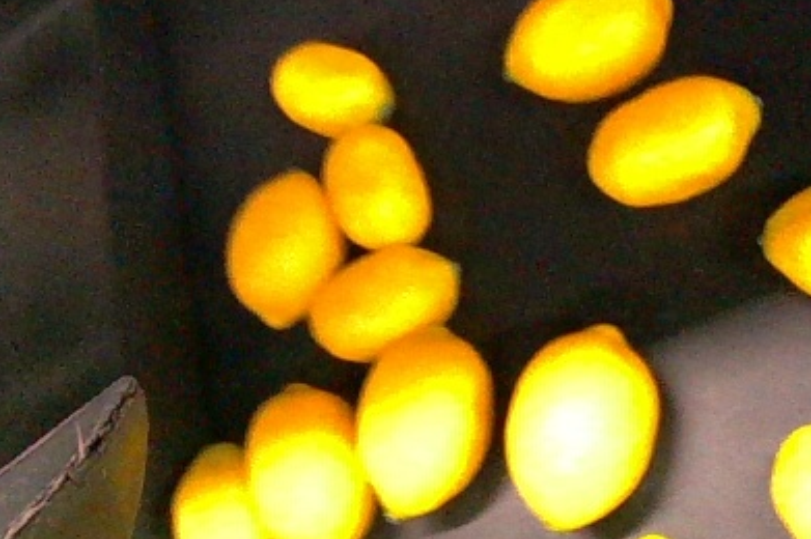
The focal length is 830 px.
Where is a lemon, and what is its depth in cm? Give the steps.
Position in the image: (581, 428)
Opposite edges: (512, 482), (650, 372)
Apparent size = √((650 - 512)² + (482 - 372)²) = 176 px
True size ≈ 7.9 cm
Distance = focal length × true size / apparent size = 830 × 7.9 / 176 = 37.3 cm
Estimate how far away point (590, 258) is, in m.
0.434
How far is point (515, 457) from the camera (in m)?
0.373
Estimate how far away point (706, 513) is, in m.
0.363
